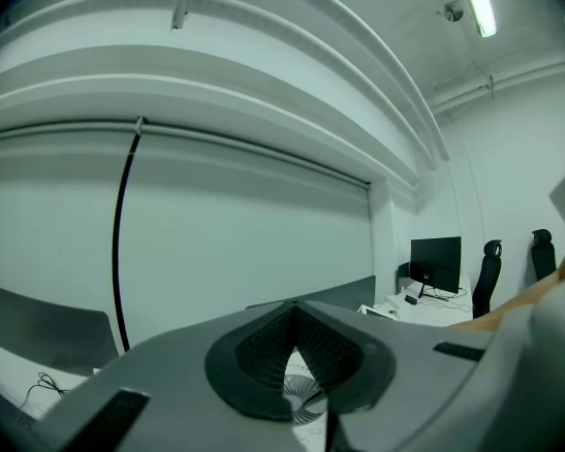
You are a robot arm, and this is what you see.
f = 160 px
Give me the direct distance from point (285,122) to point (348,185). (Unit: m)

0.769 metres

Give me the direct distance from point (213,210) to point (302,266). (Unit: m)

0.573 metres

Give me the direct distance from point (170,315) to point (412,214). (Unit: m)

2.359 metres

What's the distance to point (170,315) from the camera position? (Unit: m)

0.543 metres

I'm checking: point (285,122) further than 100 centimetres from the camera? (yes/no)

no

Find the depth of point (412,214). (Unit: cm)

155.1 centimetres

